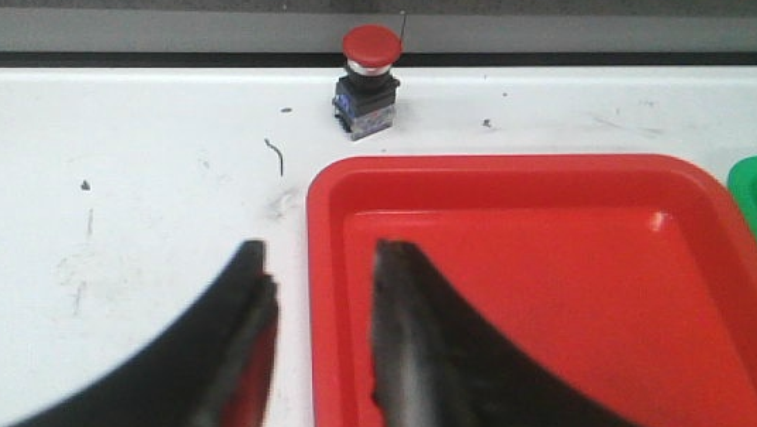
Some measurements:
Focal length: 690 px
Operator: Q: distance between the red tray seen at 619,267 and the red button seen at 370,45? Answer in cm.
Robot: About 20.4 centimetres
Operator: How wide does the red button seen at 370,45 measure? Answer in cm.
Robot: About 3.7 centimetres
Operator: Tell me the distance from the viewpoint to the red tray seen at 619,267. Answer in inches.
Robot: About 16.6 inches
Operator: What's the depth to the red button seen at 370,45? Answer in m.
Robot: About 0.442 metres
